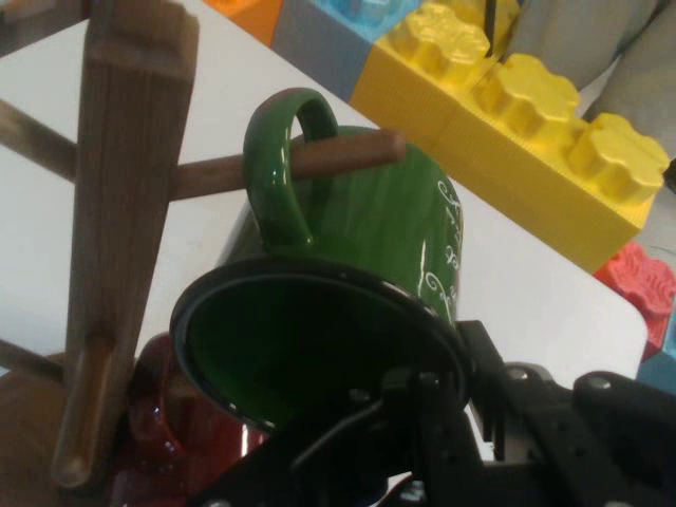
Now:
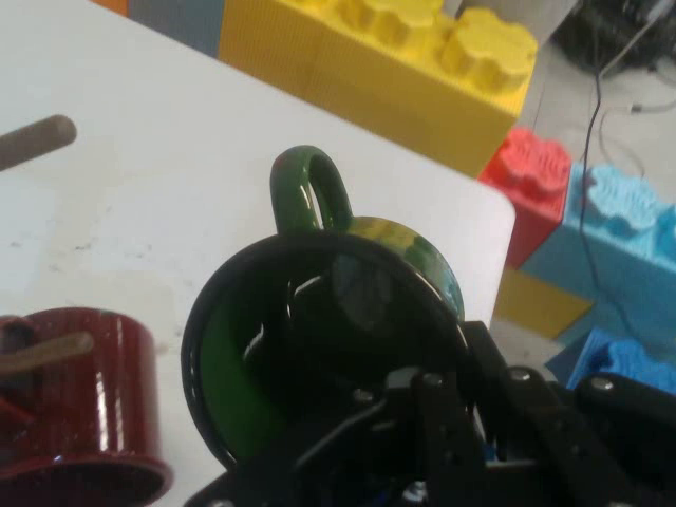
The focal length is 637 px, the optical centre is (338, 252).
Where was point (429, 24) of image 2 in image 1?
[565, 121]
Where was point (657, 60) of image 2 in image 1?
out of view
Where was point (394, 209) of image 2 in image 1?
[524, 300]
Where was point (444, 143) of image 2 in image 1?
[554, 241]
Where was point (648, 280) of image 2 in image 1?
out of view
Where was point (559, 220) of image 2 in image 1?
[659, 346]
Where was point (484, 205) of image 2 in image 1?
[617, 315]
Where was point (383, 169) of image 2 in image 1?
[516, 256]
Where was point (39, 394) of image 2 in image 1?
[190, 426]
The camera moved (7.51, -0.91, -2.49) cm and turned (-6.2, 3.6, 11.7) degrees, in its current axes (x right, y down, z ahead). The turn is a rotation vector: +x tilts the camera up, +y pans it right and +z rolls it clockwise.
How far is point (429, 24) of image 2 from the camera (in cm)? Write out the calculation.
In image 1: (565, 121)
Lens distortion: small
Without the rotation = (565, 121) rotated by (6.2, -3.6, -11.7) degrees = (489, 10)
Disparity in x = 489 - 429 = 60 px
Pixels from centre = 489 - 338 = 151 px
Depth = (focal length * move right - pixels from centre * move ahead) / disparity = (637 * 7.51 - 151 * (-2.49)) / 60 = (4783.87 - (-375.99)) / 60 = 5159.86 / 60 = 86.0 cm
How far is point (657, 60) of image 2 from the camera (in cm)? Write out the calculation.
In image 1: out of view, so can't triangulate
Depth ≈ 199.7 cm
